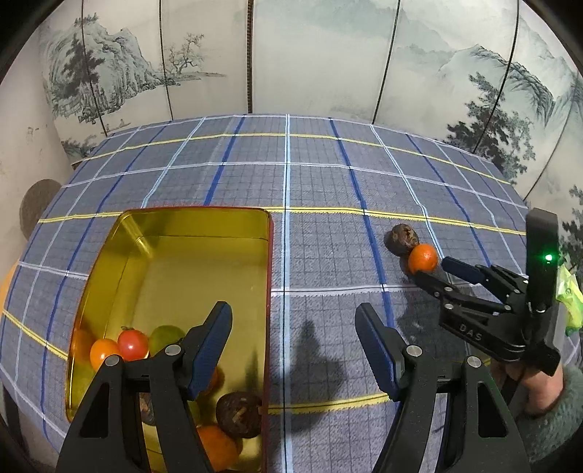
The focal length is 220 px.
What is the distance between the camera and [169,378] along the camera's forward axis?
0.056 meters

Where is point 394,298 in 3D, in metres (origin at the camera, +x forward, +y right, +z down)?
(0.210, 0.106, 0.054)

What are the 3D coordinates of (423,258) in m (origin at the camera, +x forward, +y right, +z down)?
(0.206, 0.138, 0.013)

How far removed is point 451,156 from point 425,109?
0.373 metres

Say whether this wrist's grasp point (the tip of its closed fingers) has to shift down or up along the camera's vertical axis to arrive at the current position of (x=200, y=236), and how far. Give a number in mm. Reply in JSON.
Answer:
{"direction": "up", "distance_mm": 46}

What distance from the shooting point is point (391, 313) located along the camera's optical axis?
0.200 metres

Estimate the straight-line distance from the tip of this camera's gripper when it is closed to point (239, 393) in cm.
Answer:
8.4

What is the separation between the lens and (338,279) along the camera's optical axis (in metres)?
0.222

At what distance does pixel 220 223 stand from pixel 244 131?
0.919 feet

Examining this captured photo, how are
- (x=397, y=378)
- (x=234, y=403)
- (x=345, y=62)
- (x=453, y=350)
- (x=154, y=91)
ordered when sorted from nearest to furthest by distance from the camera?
1. (x=397, y=378)
2. (x=234, y=403)
3. (x=453, y=350)
4. (x=345, y=62)
5. (x=154, y=91)

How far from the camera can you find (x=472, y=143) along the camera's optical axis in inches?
25.83

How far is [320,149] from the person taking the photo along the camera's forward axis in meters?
0.373

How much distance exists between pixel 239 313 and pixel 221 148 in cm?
30.3

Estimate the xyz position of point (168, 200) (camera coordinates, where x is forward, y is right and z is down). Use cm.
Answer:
(27.6, -17.5, -6.4)

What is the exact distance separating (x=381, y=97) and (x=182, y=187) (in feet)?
2.626

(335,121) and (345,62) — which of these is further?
(345,62)

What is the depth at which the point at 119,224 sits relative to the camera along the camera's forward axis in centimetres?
18.9

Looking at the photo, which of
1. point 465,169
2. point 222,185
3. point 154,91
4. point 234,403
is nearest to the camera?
point 234,403

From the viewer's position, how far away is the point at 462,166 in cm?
42.9

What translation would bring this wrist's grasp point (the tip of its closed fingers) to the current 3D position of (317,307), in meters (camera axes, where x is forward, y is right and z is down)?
(0.071, 0.024, 0.023)

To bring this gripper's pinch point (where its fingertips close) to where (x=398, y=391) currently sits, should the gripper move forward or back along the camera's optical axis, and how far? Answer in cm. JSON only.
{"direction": "back", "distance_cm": 7.1}

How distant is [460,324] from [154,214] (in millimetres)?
297

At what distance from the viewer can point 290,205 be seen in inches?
11.04

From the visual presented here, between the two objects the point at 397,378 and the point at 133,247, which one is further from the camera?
the point at 133,247

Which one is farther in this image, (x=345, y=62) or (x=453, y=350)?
(x=345, y=62)

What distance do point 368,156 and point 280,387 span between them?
15.23 inches

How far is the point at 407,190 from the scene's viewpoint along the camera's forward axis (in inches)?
12.74
